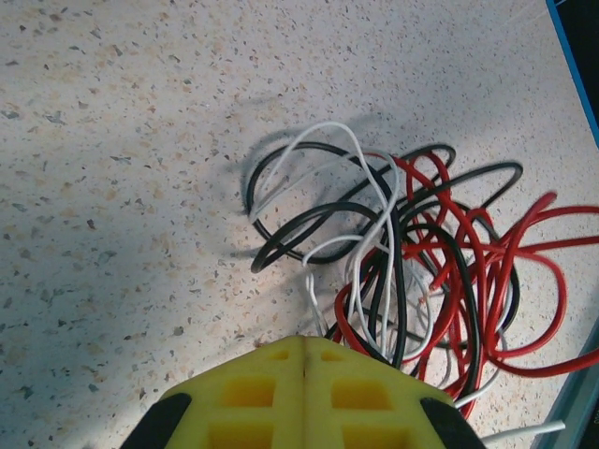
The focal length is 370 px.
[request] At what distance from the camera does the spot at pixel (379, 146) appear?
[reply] 0.215 m
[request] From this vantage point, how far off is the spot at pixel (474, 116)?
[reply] 0.288 m
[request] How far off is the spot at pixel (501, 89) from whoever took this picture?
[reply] 0.325 m
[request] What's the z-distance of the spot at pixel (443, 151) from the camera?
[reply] 0.252 m
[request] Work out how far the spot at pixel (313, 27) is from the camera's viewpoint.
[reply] 0.202 m
